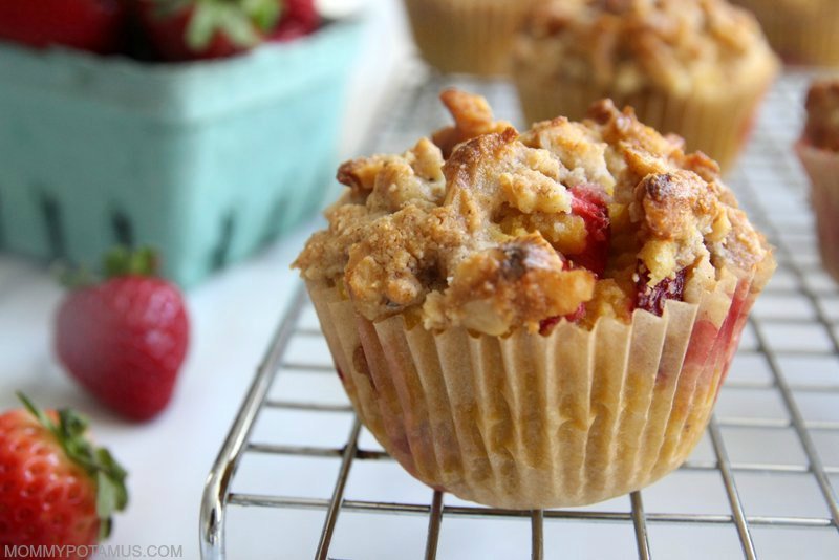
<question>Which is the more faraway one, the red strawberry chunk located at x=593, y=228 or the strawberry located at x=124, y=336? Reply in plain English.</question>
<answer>Of the red strawberry chunk located at x=593, y=228 and the strawberry located at x=124, y=336, the one sitting further away is the strawberry.</answer>
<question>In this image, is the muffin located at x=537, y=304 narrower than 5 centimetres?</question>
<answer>No</answer>
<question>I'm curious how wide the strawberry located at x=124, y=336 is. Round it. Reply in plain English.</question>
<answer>Width-wise, the strawberry located at x=124, y=336 comes in at 3 centimetres.</answer>
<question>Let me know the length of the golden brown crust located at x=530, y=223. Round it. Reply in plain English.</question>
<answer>The actual length of the golden brown crust located at x=530, y=223 is close to 7 centimetres.</answer>
